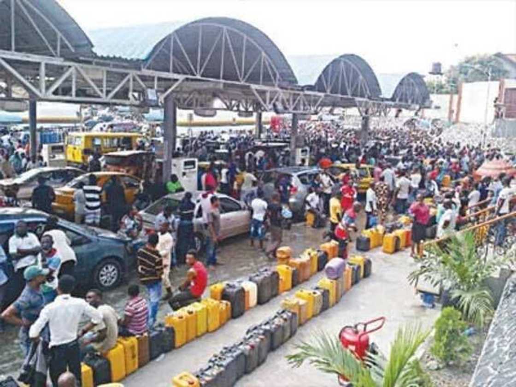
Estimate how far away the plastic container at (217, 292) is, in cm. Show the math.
Endpoints: (218, 282), (218, 300)
Physical size ~ 28.1 cm
Apparent size = 300 - 282 = 18 px
Focal length ~ 530 px
Distance = focal length * physical size / apparent size = 530 * 28.1 / 18 = 827.4 cm
